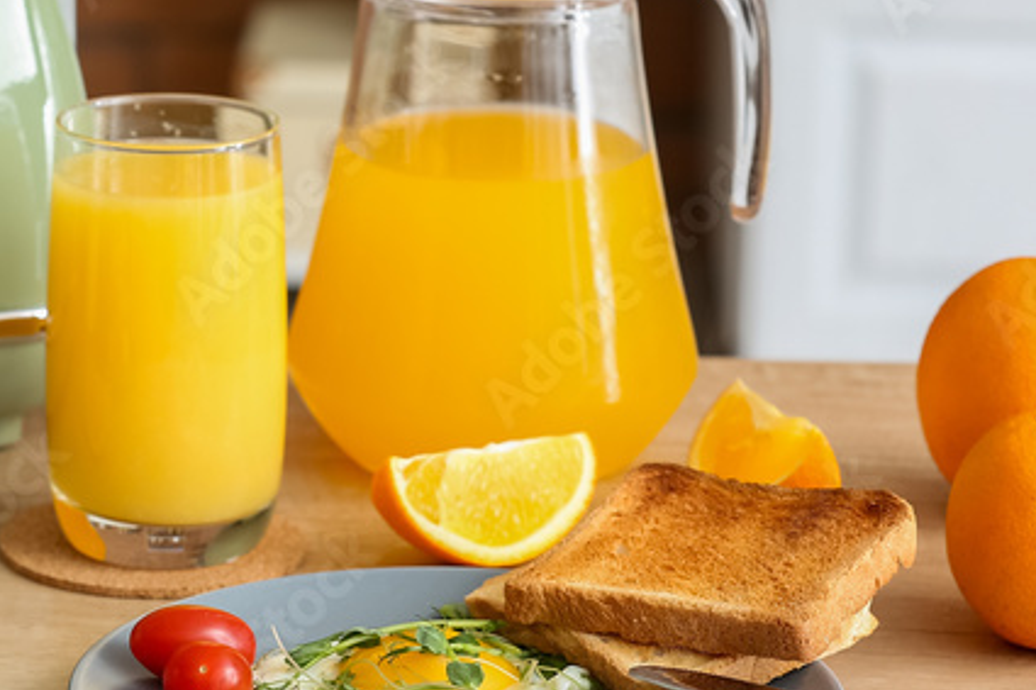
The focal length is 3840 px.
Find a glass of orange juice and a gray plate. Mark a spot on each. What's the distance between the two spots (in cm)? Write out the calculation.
Glass of orange juice: at (166, 330), depth ≈ 120.9 cm
Gray plate: at (405, 603), depth ≈ 116.5 cm
Difference in the image plane ≈ 10.8 cm
Depth difference = 120.9 − 116.5 = 4.4 cm
Straight-line distance = √(difference in the image plane² + depth difference²) = √(10.8² + 4.4²) = 11.7 cm
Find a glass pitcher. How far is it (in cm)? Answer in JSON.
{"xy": [505, 145], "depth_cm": 125.7}
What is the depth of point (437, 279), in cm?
126.2
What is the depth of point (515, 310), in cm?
125.7
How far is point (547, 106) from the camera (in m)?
1.255
